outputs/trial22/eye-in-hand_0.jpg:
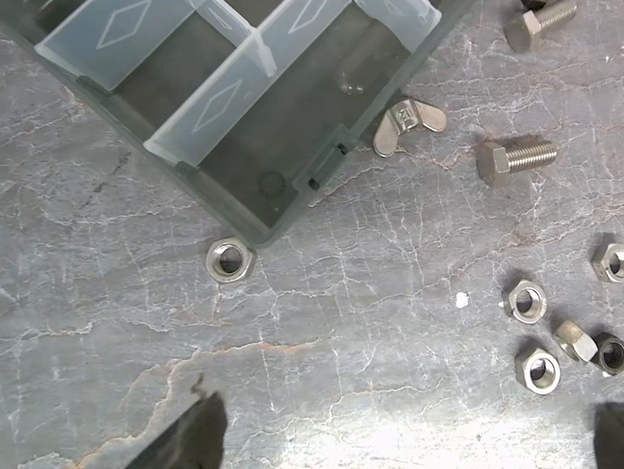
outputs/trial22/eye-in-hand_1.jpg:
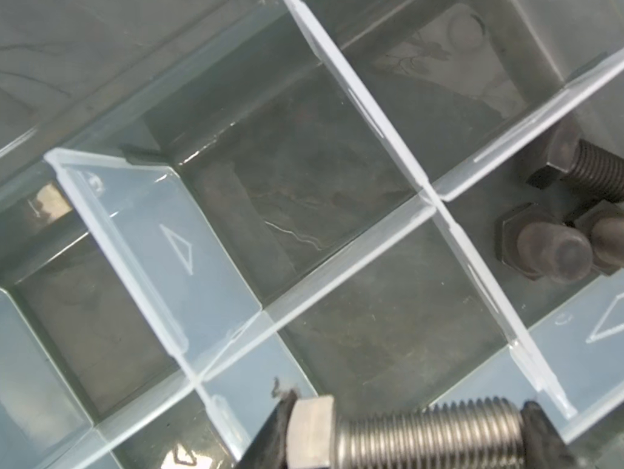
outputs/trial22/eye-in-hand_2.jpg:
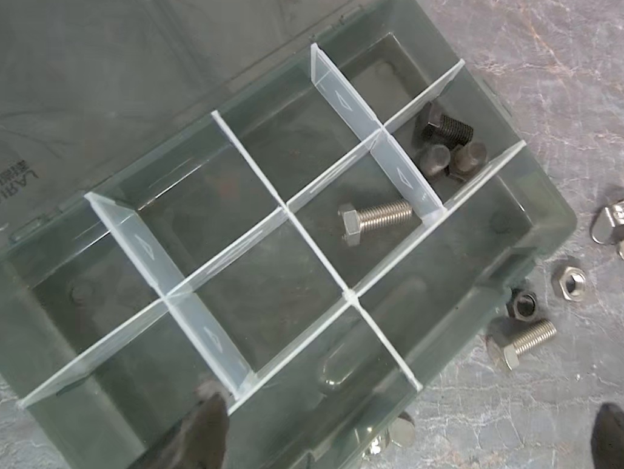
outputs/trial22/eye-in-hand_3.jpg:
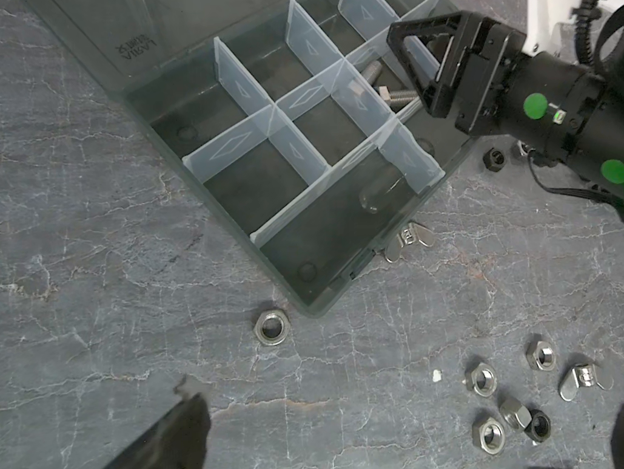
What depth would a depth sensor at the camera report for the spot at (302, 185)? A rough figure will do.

About 356 millimetres

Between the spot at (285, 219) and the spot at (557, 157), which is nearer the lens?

The spot at (557, 157)

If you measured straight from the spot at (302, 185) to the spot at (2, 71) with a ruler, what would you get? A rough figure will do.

About 224 millimetres

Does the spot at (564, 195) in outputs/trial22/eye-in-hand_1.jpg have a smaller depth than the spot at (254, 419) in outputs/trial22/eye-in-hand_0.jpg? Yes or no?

Yes

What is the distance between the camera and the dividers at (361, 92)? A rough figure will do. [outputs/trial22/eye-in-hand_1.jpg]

About 96 millimetres

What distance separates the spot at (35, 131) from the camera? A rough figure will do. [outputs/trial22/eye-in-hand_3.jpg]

About 340 millimetres

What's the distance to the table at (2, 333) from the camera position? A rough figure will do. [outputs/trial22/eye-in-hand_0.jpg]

About 270 millimetres

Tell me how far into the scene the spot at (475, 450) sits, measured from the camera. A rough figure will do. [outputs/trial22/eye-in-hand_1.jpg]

About 80 millimetres

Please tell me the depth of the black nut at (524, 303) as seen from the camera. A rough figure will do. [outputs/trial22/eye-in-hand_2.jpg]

About 281 millimetres

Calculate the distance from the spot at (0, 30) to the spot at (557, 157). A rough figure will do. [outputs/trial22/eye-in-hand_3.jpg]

About 410 millimetres

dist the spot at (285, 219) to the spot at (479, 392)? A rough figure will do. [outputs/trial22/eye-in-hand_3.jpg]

About 211 millimetres

